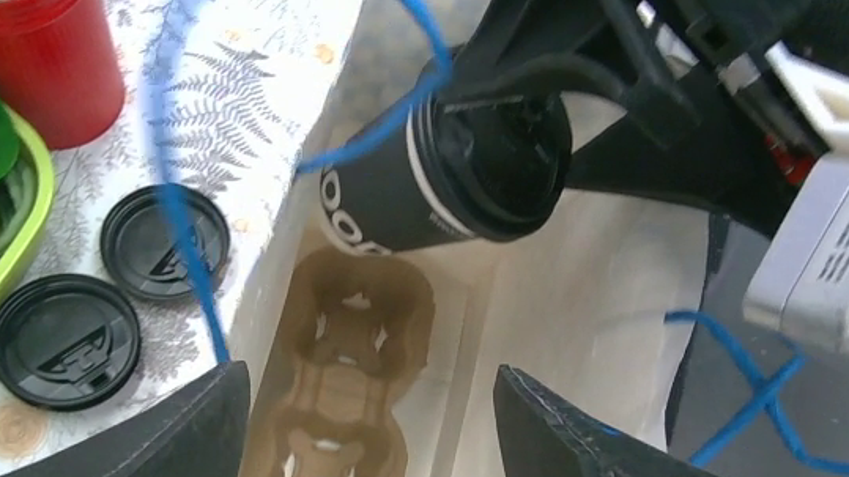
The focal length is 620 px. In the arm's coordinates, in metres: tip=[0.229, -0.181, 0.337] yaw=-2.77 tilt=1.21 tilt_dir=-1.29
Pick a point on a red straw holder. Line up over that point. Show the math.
Red straw holder: at (40, 48)
Spot straight below the gripper: (278, 461)
Gap right in the image ≈ -0.163 m
Gap up in the image ≈ 0.232 m
Image right, in the arm's axes = (cos(yaw), sin(yaw)) = (cos(-2.77), sin(-2.77)) = (-0.932, -0.363)
Image up, in the arm's axes = (-sin(yaw), cos(yaw)) = (0.363, -0.932)
Move = gap right * image right + gap up * image up = -0.163 * (-0.932, -0.363) + 0.232 * (0.363, -0.932) = (0.236, -0.157) m
Target = tip + move = (0.229, -0.181) + (0.236, -0.157) = (0.465, -0.338) m
Distance to move = sqrt(0.236^2 + (-0.157)^2) = 0.283 m
Lined up before moving (within 0.02 m)? 0.283 >= 0.02, so no
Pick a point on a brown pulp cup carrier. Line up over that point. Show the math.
Brown pulp cup carrier: at (323, 463)
Spot straight below the gripper: (278, 461)
Gap right in the image ≈ 0.031 m
Gap up in the image ≈ 0.000 m
Image right, in the arm's axes = (cos(yaw), sin(yaw)) = (cos(-2.77), sin(-2.77)) = (-0.932, -0.363)
Image up, in the arm's axes = (-sin(yaw), cos(yaw)) = (0.363, -0.932)
Move = gap right * image right + gap up * image up = 0.031 * (-0.932, -0.363) + 0.000 * (0.363, -0.932) = (-0.029, -0.011) m
Target = tip + move = (0.229, -0.181) + (-0.029, -0.011) = (0.200, -0.192) m
Distance to move = sqrt((-0.029)^2 + (-0.011)^2) = 0.031 m
Lined up before moving (within 0.02 m)? 0.031 >= 0.02, so no
